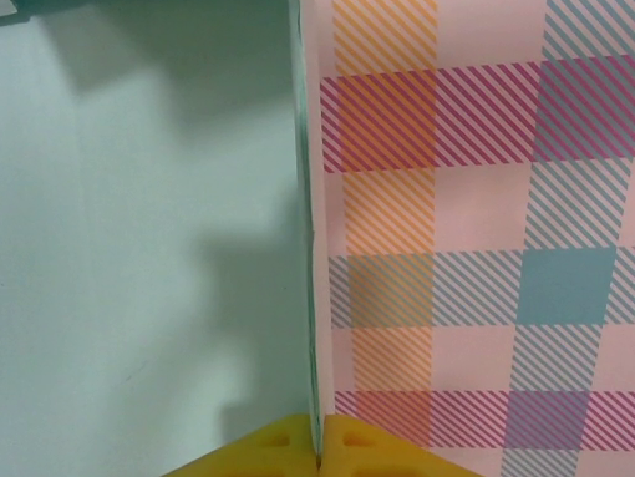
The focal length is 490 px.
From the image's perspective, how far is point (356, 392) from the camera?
0.57 m

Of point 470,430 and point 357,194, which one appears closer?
point 357,194

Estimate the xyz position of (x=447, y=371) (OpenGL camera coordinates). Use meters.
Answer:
(0.147, -0.151, -0.548)

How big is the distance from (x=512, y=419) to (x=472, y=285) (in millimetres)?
186

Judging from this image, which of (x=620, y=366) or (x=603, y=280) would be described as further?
(x=620, y=366)

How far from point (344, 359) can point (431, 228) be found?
0.18 m

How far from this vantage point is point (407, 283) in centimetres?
51.1

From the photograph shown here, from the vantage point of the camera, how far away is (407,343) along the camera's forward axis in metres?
0.54

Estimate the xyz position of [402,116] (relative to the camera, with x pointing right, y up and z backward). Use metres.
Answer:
(0.077, 0.110, -0.449)

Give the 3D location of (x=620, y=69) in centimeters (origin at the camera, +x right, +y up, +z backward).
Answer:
(25.7, 14.3, -42.0)

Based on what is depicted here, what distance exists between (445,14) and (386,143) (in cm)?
11.7

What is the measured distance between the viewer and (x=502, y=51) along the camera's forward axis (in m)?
0.42

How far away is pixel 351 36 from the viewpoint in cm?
42.7

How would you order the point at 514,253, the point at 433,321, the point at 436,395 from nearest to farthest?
the point at 514,253 < the point at 433,321 < the point at 436,395

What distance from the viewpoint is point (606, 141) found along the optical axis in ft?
1.45

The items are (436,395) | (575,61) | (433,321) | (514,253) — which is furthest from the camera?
(436,395)

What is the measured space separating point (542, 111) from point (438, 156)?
9.6cm

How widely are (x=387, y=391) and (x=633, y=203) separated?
31.9 centimetres

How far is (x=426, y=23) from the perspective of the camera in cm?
41.9

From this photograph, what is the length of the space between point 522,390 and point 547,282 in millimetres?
138

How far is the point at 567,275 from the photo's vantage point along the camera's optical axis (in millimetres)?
494

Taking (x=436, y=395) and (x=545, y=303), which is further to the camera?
(x=436, y=395)

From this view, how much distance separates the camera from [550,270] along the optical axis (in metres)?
0.49
